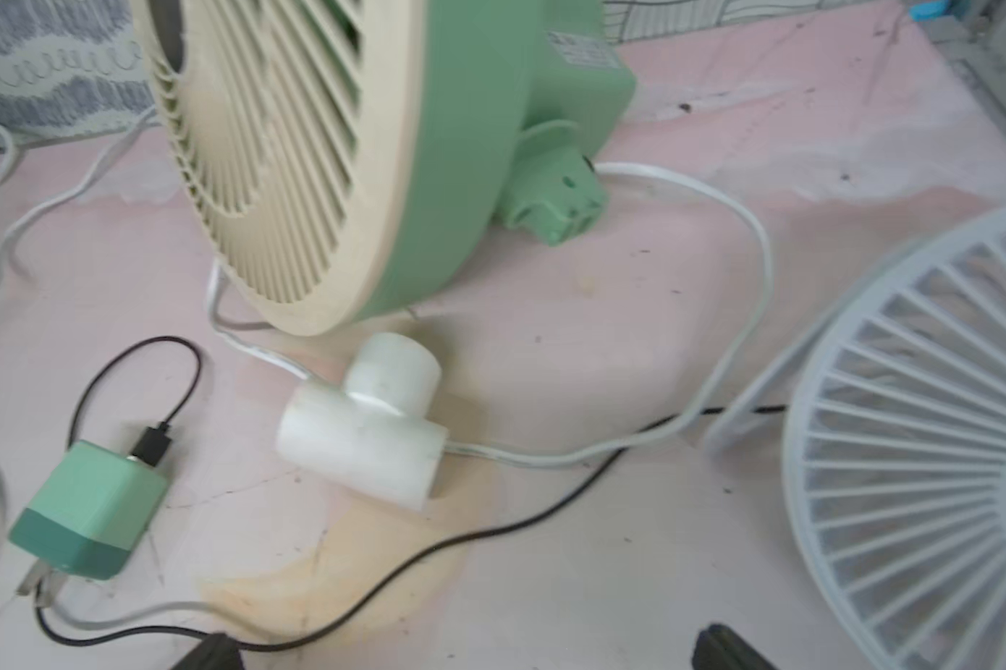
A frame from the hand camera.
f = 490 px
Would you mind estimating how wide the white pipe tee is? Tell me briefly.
Approximately 5.9cm.
